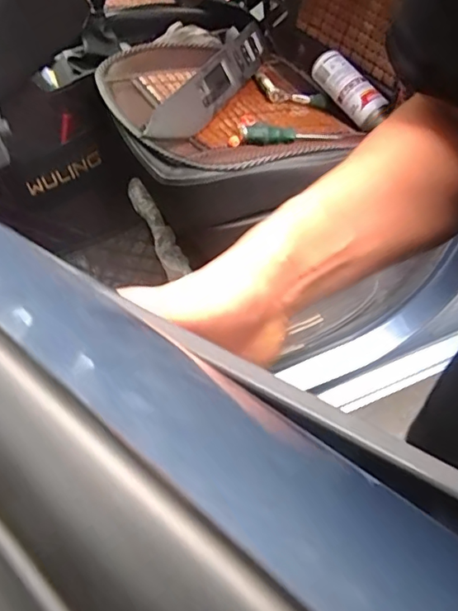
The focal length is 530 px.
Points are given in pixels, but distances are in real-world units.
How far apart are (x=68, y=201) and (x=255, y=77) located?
45.2cm

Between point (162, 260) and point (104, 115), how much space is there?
0.35 m

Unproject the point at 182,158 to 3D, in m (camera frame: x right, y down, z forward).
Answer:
(-0.067, -0.214, 0.760)

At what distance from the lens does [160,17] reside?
3.788 feet

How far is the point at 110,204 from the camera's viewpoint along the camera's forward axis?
3.719 feet

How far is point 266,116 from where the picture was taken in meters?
0.92

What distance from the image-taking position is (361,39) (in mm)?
943

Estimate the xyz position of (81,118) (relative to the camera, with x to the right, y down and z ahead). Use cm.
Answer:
(-29.3, -37.2, 103.8)

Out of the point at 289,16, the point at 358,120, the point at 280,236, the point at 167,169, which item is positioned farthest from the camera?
the point at 289,16

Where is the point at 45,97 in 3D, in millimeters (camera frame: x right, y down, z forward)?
(-348, -396, 993)

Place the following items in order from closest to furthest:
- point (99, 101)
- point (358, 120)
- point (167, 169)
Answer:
point (167, 169)
point (358, 120)
point (99, 101)

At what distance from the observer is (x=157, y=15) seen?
1146 mm

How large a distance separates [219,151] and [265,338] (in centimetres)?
55.5

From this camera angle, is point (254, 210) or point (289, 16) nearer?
point (254, 210)

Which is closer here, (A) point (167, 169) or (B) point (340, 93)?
(A) point (167, 169)

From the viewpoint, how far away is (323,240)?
296 mm

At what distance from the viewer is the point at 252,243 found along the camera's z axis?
0.29 m

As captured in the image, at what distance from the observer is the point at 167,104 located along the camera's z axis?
0.76 m

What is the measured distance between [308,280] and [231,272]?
51 millimetres

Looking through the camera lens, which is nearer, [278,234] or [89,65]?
[278,234]

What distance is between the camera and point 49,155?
3.431 ft

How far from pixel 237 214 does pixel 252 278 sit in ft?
1.86

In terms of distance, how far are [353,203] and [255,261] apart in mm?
81
